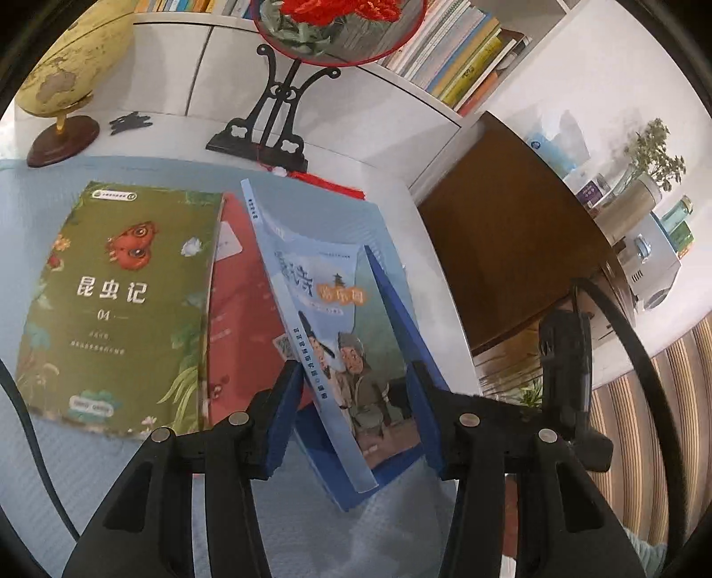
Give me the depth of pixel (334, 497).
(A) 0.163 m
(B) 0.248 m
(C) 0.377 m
(A)
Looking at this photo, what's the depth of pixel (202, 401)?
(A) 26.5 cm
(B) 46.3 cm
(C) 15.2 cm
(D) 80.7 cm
(C)
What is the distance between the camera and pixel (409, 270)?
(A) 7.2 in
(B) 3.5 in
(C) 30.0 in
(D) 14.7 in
(D)
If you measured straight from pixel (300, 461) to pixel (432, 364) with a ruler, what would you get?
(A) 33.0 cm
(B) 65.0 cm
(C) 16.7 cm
(C)
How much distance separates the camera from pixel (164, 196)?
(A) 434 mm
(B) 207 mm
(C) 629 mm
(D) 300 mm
(B)
